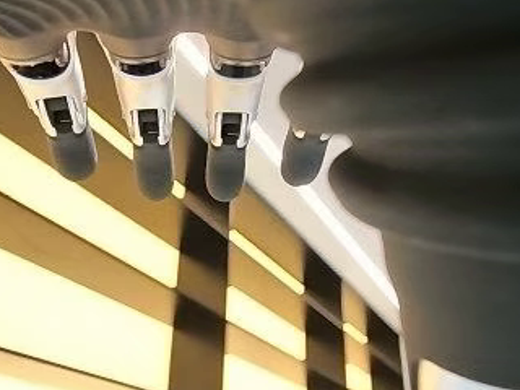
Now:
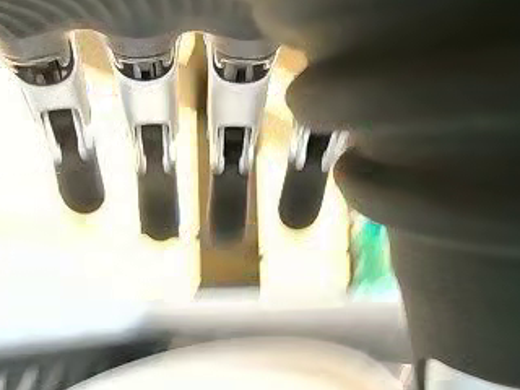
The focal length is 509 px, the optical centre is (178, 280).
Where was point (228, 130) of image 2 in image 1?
moved
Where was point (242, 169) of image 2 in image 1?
moved
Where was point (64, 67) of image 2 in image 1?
on the gripper
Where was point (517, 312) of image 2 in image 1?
on the gripper
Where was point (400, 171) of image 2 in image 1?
on the gripper
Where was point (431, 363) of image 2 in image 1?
on the gripper
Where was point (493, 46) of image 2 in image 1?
on the gripper
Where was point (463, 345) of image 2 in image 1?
on the gripper
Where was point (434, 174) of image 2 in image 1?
on the gripper
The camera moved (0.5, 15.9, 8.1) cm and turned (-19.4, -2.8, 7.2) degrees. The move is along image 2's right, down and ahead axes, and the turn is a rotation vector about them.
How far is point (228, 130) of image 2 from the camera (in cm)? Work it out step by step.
In image 1: it moved, so can't triangulate
Estimated depth: about 14.8 cm
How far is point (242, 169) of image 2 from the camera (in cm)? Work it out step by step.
In image 1: it moved, so can't triangulate
Estimated depth: about 15.5 cm
